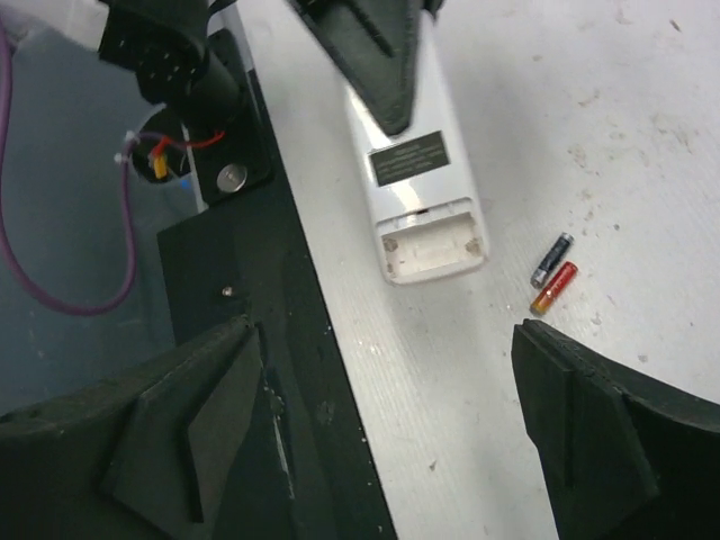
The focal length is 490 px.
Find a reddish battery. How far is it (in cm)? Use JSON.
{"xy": [565, 275], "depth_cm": 33.9}
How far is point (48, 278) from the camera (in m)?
0.47
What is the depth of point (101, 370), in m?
0.42
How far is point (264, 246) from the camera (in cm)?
41.7
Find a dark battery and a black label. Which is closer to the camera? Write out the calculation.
Dark battery: pixel (565, 241), depth ≈ 34.9 cm
Black label: pixel (416, 156), depth ≈ 23.3 cm
Comparison: 23.3 < 34.9
Closer to the camera: black label
